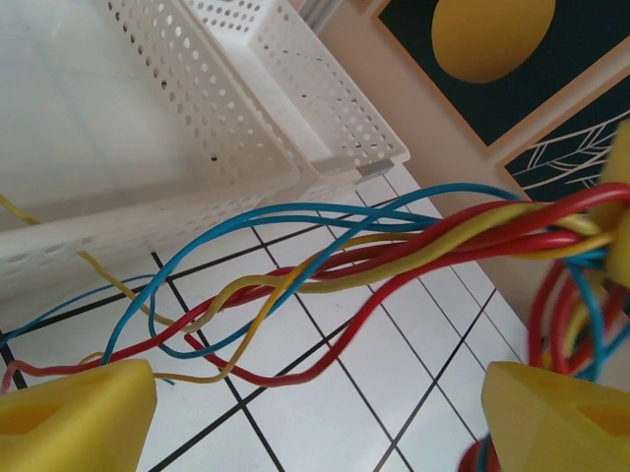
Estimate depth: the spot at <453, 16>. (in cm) That's 63.1 cm.
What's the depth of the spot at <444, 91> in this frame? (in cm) About 66.5 cm from the camera.
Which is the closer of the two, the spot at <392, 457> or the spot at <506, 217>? The spot at <506, 217> is closest.
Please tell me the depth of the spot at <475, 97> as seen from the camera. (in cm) I'd say 64.0 cm.
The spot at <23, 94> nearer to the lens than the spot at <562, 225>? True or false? False
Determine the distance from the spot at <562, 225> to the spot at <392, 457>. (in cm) About 29.7 cm, straight-line.
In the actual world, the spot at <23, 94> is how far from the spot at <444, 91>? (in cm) I'd say 60.0 cm.
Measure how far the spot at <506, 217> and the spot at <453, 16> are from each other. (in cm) Roughly 69.2 cm.
